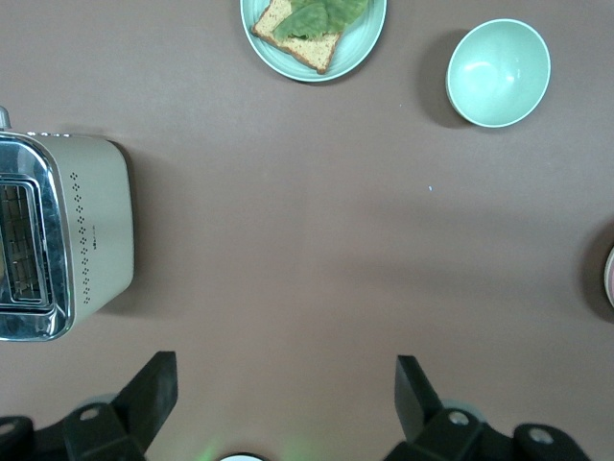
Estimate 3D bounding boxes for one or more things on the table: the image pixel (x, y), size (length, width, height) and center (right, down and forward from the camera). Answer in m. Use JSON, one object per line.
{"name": "mint green bowl", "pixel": [499, 72], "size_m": [0.131, 0.125, 0.050], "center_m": [0.259, -0.214, 0.513]}

